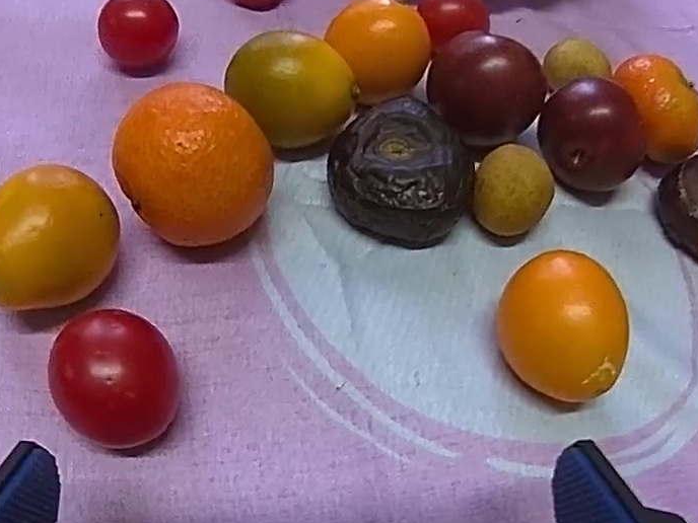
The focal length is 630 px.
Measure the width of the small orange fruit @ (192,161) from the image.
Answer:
roughly 38 mm
